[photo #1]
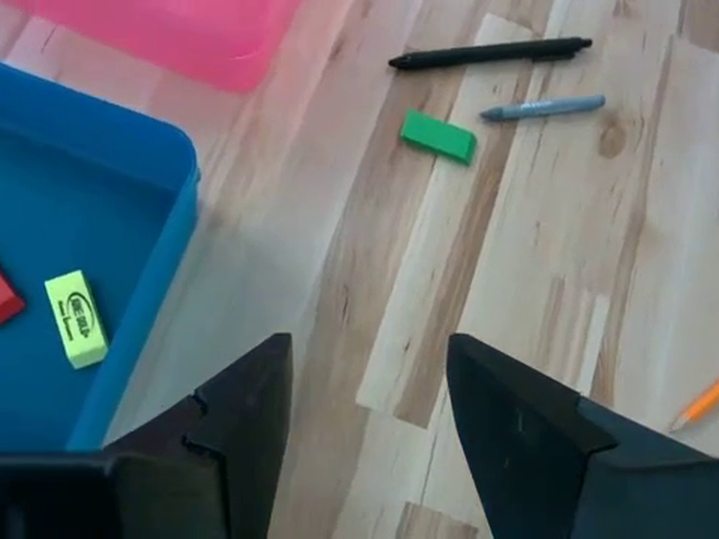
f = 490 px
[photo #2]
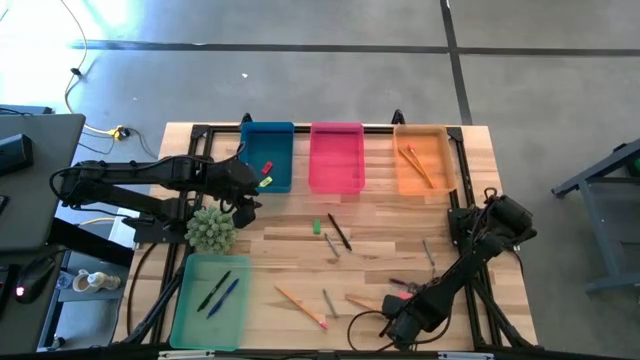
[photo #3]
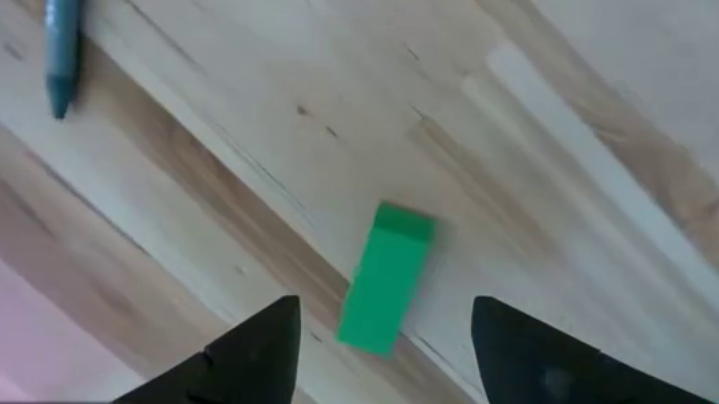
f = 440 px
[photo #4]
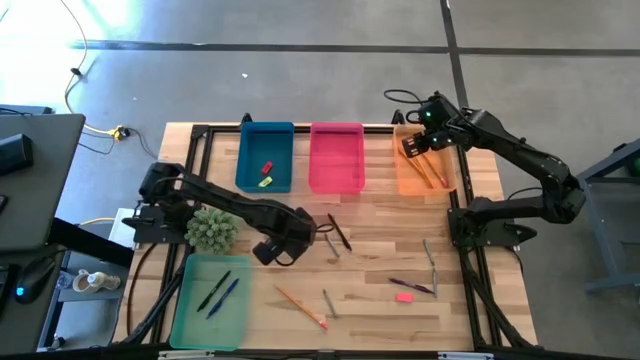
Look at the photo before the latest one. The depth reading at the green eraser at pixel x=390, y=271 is 14.4 cm.
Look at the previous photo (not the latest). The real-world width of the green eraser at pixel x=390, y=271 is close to 2.1 cm.
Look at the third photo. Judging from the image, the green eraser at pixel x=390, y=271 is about 5.2 cm long.
